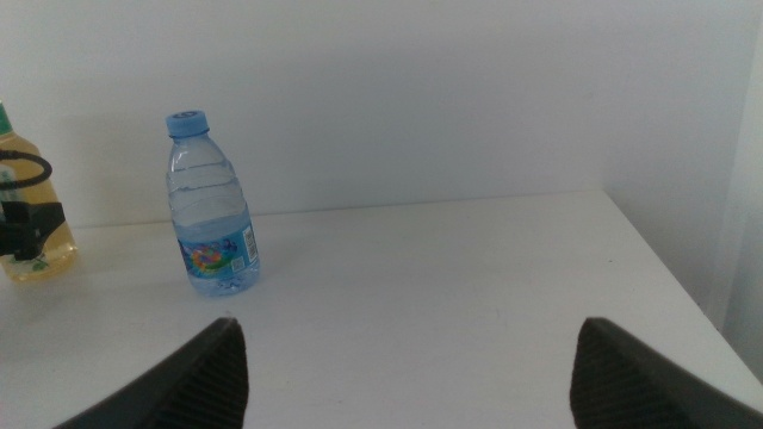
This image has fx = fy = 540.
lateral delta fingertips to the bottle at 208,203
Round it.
left 6 inches

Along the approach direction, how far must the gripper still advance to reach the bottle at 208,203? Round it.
14 inches

